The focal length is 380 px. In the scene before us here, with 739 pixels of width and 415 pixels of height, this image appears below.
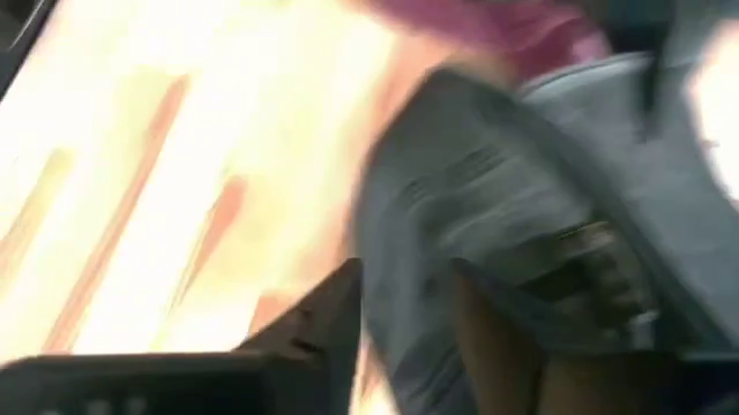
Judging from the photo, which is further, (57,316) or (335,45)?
(335,45)

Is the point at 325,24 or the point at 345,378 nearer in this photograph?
the point at 345,378

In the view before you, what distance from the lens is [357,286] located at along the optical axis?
8.6cm

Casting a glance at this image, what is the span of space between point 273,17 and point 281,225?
5.78 inches

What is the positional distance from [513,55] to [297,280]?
0.226m

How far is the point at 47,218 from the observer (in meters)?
0.219

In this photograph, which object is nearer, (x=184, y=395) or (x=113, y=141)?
(x=184, y=395)

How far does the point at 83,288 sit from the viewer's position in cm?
21.8

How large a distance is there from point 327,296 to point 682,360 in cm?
5.8

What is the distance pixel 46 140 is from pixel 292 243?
16.1cm

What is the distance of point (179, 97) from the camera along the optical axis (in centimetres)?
24.2

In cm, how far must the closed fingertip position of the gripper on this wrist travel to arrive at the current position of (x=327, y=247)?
14.3

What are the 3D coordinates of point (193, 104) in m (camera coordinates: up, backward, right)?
(0.068, -0.243, -0.120)

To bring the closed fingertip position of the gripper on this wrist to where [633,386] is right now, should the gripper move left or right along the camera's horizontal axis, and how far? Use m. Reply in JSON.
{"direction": "right", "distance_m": 0.018}

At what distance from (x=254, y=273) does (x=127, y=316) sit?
0.076m

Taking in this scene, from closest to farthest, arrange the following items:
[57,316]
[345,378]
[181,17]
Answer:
[345,378], [57,316], [181,17]

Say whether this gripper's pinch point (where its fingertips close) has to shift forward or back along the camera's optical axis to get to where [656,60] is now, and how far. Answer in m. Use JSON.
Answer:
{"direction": "forward", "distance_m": 0.048}

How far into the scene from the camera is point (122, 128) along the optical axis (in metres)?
0.234

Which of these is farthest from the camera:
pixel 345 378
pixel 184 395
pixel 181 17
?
pixel 181 17

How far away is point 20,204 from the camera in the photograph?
0.218 metres

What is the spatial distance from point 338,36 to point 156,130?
0.139m

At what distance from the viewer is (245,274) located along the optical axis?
9.23 inches

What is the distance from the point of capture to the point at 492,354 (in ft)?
0.248

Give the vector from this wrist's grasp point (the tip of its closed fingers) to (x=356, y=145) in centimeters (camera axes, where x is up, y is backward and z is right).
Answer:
(6.2, -15.0, -2.5)

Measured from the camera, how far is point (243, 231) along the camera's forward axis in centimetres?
23.8

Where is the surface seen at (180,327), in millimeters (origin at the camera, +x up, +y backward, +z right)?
(-72, -224, -118)

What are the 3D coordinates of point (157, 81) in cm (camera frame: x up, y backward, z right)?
(8.3, -24.1, -14.3)
